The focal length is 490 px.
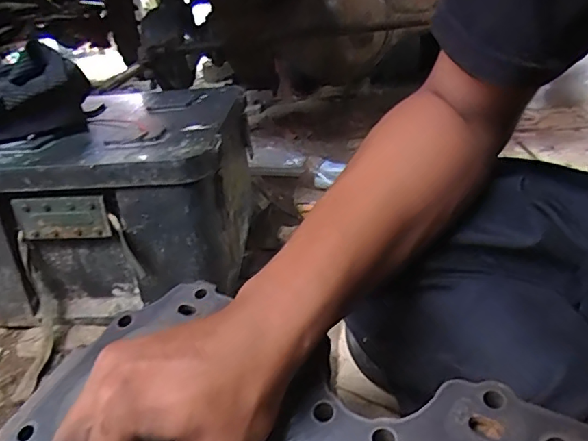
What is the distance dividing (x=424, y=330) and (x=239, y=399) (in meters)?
0.174

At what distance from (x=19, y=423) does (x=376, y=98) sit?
172.6cm

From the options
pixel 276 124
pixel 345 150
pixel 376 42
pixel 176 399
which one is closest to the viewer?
pixel 176 399

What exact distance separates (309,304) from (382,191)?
0.339 feet

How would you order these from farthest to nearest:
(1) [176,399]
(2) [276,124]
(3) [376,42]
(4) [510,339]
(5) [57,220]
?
1. (2) [276,124]
2. (3) [376,42]
3. (5) [57,220]
4. (4) [510,339]
5. (1) [176,399]

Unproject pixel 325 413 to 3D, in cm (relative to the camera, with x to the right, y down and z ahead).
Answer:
(1.8, 11.1, 28.3)

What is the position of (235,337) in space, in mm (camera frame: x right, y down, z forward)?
(-31, 60, 251)

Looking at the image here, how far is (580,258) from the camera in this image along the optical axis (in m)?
0.362

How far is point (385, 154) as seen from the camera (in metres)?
0.351

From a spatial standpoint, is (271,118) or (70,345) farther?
(271,118)

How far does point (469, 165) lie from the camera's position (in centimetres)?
35.5

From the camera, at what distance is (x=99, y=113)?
0.769 metres

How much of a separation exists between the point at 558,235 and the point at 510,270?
41 mm

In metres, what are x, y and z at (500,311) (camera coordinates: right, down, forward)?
(0.141, 0.062, 0.342)

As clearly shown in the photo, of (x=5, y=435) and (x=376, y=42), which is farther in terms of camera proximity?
(x=376, y=42)

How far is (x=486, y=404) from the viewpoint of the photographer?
0.266 meters

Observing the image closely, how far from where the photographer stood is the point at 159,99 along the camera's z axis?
2.578ft

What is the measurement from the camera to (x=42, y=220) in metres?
0.565

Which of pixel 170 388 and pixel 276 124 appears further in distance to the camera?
pixel 276 124

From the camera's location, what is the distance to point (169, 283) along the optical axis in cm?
59.4

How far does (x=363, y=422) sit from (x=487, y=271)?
0.152 metres

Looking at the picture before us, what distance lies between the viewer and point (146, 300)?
59.9 cm

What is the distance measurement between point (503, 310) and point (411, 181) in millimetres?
108
